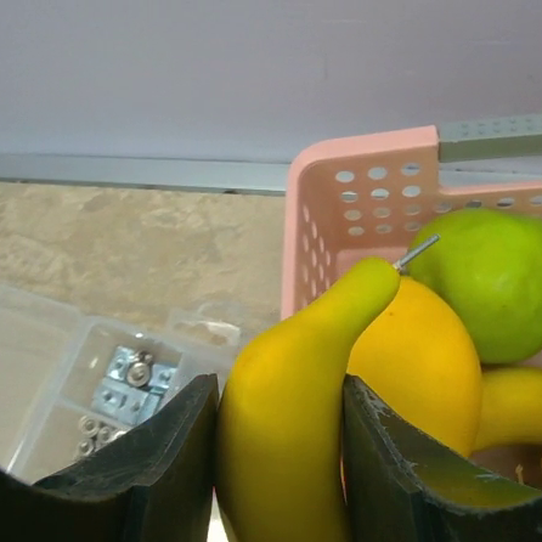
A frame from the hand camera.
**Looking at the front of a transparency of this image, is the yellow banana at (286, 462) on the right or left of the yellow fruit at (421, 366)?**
left

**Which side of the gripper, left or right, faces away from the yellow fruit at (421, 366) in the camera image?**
left

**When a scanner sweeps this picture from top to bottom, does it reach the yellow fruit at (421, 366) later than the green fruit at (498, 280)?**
yes

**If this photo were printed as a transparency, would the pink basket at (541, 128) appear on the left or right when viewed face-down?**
left

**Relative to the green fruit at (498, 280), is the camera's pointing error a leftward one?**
yes

